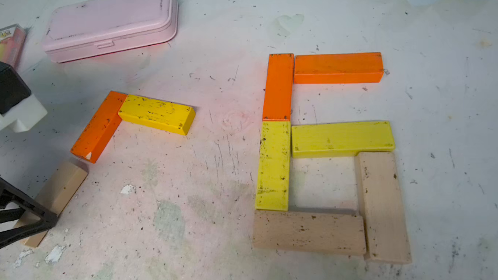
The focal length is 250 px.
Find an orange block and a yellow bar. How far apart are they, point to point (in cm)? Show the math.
Orange block: at (328, 68), depth: about 27.3 cm
Yellow bar: at (273, 164), depth: about 23.8 cm
Gap across the image: about 12.0 cm
Depth gap = 27.3 - 23.8 = 3.5 cm
Distance = sqrt(gap across the image^2 + depth gap^2) = sqrt(12.0^2 + 3.5^2) = 12.5 cm
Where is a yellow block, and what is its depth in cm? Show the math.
Pixel: (337, 139)
Edge pixels: (342, 123), (343, 156)
Size in pixels = sqrt((343 - 342)^2 + (156 - 123)^2) = 33 px
Real size: about 3.1 cm
Depth = focal length * real size / size in pixels = 250 * 3.1 / 33 = 23.5 cm
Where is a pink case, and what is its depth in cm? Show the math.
Pixel: (126, 20)
Edge pixels: (42, 41), (177, 9)
Size in pixels = sqrt((177 - 42)^2 + (41 - 9)^2) = 139 px
Real size: about 20.5 cm
Depth = focal length * real size / size in pixels = 250 * 20.5 / 139 = 36.9 cm
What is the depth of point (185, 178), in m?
0.266
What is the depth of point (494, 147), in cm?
22.1
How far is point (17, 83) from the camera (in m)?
0.199
